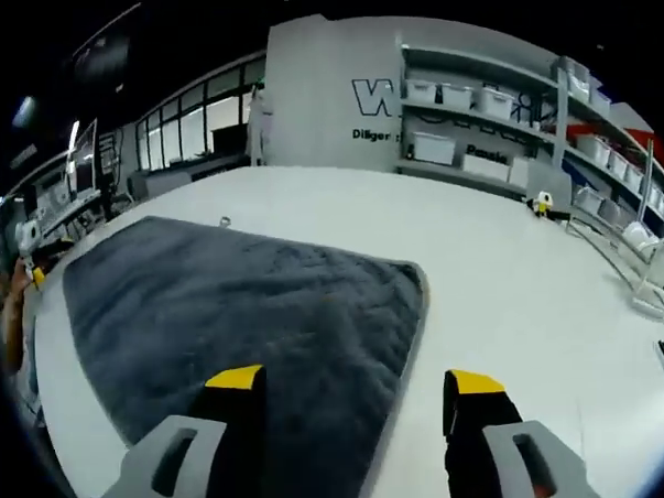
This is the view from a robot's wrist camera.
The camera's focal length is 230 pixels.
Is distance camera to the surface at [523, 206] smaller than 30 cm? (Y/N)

N

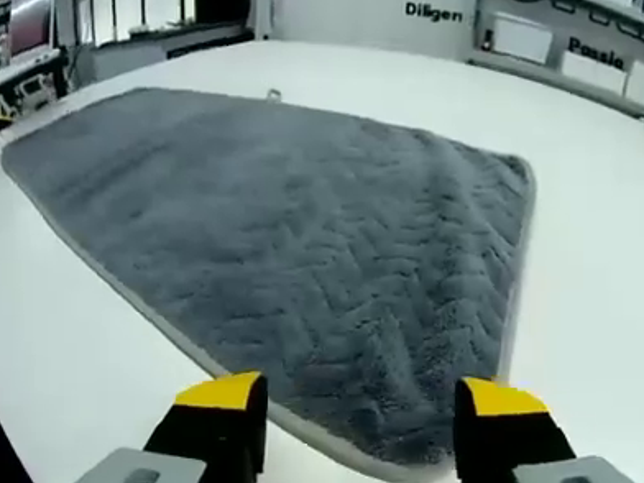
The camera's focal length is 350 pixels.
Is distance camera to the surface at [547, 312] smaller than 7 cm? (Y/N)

N

